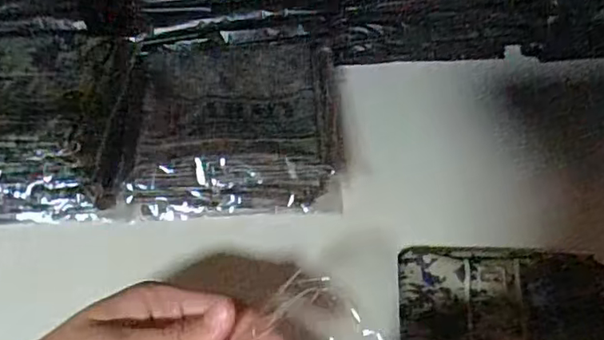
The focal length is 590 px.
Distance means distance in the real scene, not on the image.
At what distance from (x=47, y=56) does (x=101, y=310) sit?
0.683 ft

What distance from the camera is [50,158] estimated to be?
1.134 feet

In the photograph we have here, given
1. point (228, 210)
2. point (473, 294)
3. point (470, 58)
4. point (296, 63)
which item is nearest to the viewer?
point (473, 294)

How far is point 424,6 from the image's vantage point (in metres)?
0.439

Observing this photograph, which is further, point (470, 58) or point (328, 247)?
point (470, 58)

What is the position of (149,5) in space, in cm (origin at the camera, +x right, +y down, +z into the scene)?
(-11.0, -11.9, 42.6)

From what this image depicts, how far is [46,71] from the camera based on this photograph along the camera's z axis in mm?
395

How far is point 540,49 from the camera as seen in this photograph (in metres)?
0.468

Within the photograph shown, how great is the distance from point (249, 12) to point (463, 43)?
0.546ft

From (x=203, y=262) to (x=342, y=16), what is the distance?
0.208 m

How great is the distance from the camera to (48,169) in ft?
1.144

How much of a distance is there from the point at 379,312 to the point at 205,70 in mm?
204

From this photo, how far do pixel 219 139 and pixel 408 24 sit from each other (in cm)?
17.8

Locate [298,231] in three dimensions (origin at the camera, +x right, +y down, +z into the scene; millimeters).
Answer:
(-2, 41, 391)

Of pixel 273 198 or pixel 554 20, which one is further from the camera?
pixel 554 20

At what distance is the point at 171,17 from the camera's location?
43.1cm

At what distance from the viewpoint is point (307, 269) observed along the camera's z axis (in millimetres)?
376

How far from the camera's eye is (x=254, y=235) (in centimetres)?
38.9

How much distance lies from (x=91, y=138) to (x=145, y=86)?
0.059 m

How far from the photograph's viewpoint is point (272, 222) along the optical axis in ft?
1.295

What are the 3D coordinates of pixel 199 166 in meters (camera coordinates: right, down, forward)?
(-0.062, -0.002, 0.355)

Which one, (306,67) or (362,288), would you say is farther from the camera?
(306,67)

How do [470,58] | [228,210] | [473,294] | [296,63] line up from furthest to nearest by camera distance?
[470,58] → [296,63] → [228,210] → [473,294]
